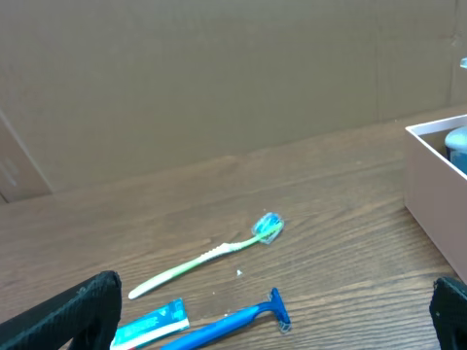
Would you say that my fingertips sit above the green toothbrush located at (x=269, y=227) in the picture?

No

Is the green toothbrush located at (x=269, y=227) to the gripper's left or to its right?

Left

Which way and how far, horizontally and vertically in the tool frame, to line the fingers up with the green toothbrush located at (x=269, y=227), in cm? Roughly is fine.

Left 1 cm, down 15 cm

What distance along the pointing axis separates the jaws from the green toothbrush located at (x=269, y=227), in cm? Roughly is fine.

25 cm

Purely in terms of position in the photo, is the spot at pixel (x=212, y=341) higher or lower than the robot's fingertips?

Lower

